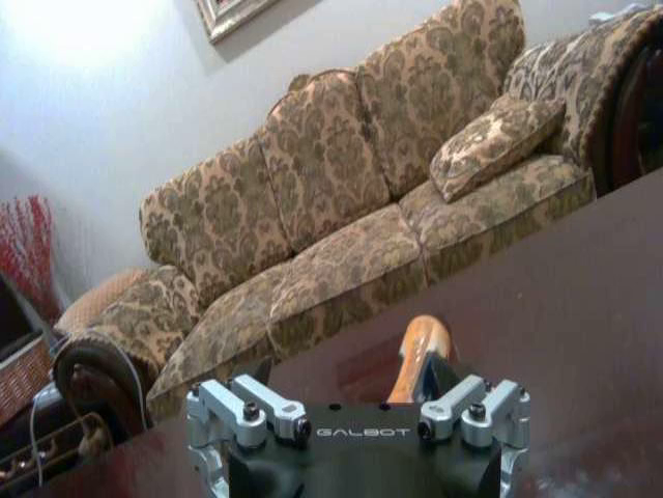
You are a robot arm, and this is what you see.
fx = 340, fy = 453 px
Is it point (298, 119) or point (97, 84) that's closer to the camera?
point (298, 119)
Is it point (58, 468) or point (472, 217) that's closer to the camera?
point (472, 217)
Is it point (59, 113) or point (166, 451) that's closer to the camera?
point (166, 451)
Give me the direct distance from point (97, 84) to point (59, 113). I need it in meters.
approximately 0.29 m
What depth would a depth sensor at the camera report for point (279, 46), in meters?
approximately 1.85 m
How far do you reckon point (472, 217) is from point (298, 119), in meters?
approximately 0.95 m
